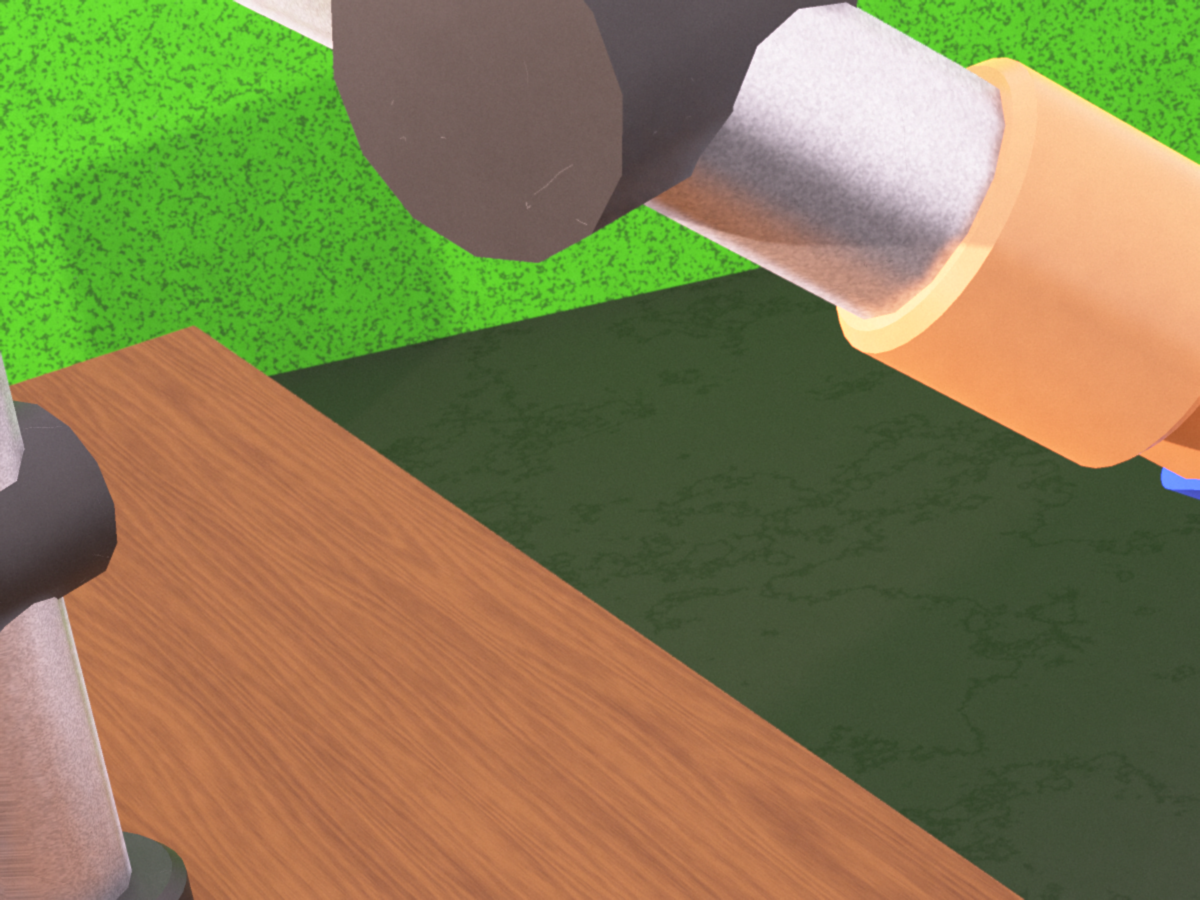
the spot at pixel [963, 411] depth: 3.4 m
sensor-to-spot at pixel [59, 872] distance: 1.1 m
depth to the spot at pixel [901, 617]: 3.0 m
distance from the spot at pixel [247, 306] to the spot at pixel [959, 471]: 0.9 m
